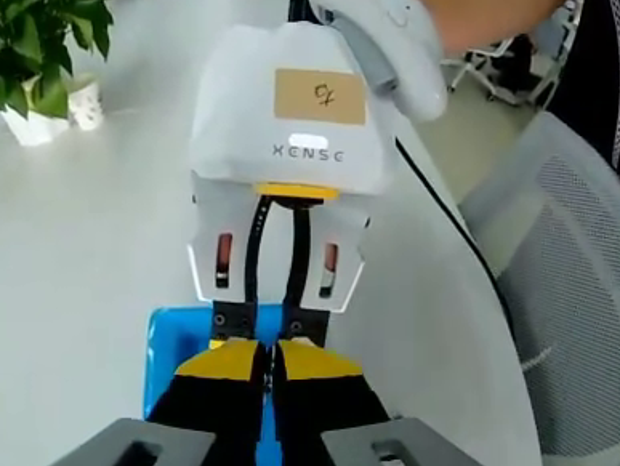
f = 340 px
Give me the depth of the point at column 409, row 413.
A: 8.4 cm
B: 14.6 cm
C: 25.3 cm
Answer:
C: 25.3 cm
Between the point at column 154, row 167 and the point at column 505, row 324, which is nearer the lens?
A: the point at column 154, row 167
B: the point at column 505, row 324
Answer:
B: the point at column 505, row 324
How far is the point at column 136, row 109 from where the picture was taken?
A: 24.8 cm
B: 6.3 cm
C: 12.5 cm
D: 49.1 cm
Answer:
D: 49.1 cm
Which has the larger depth value, the point at column 196, row 4 or the point at column 281, row 297?
A: the point at column 196, row 4
B: the point at column 281, row 297
Answer:
A: the point at column 196, row 4
How far does the point at column 10, row 141 lie from the point of view of this shot?
A: 43.4 cm
B: 24.7 cm
C: 14.1 cm
Answer:
A: 43.4 cm
